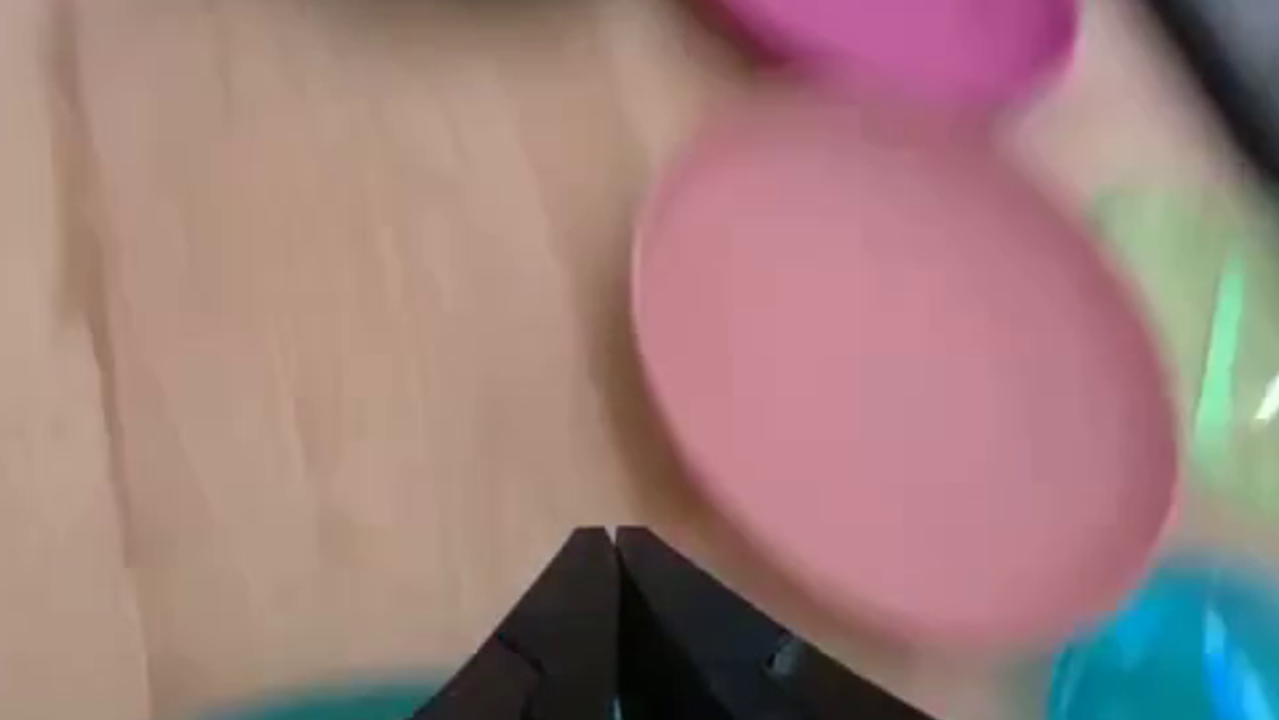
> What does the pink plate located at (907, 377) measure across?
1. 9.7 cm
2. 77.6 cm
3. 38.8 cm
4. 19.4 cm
4. 19.4 cm
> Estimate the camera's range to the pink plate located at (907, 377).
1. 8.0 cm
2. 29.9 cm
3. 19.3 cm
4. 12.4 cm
2. 29.9 cm
